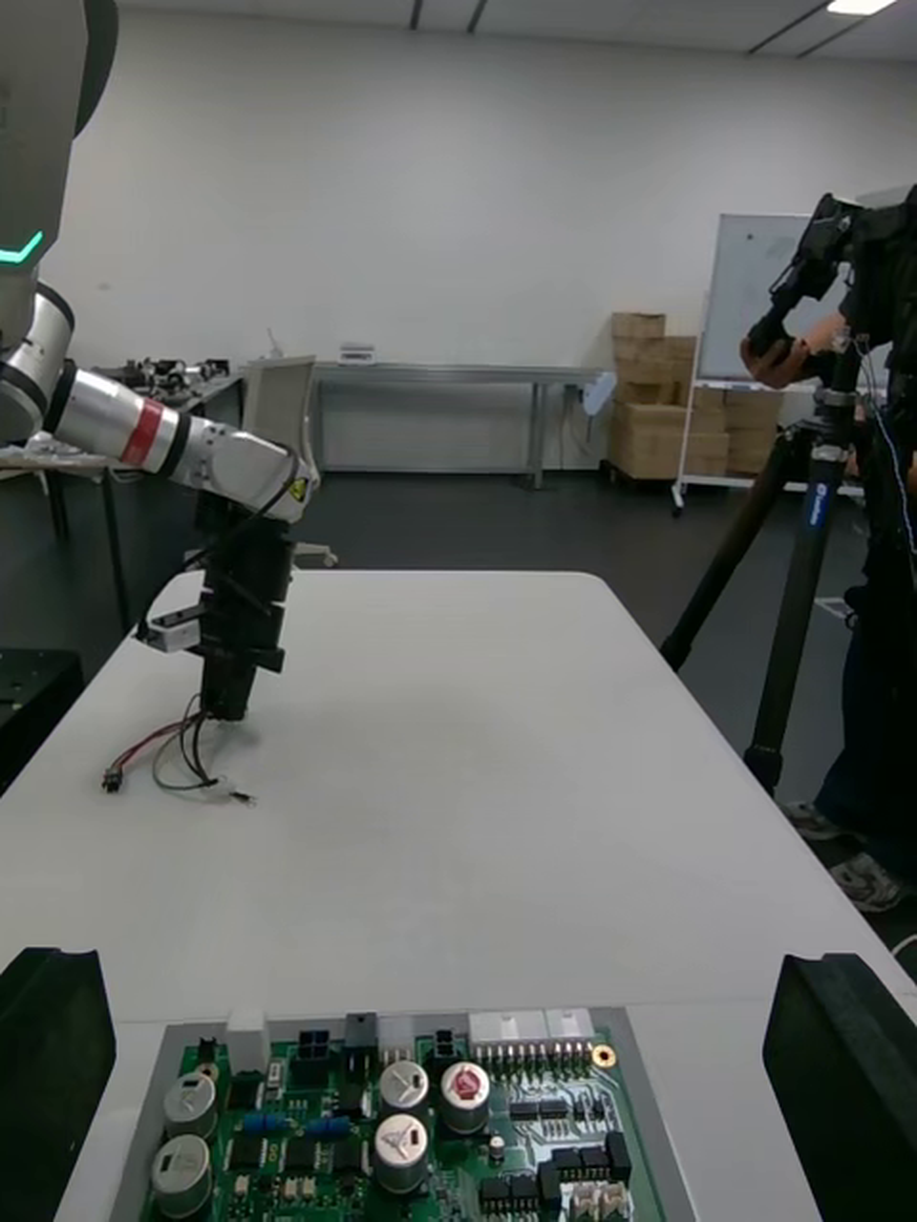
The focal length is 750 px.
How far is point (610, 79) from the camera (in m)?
4.376
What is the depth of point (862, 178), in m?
4.681
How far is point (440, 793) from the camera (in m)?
0.697
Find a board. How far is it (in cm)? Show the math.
Position in the image: (572, 1110)
Endpoints: (216, 1125), (635, 1125)
Apparent size = 635 - 216 = 419 px
Real size ≈ 15.2 cm
Depth = focal length · real size / apparent size = 750 · 15.2 / 419 = 27.2 cm
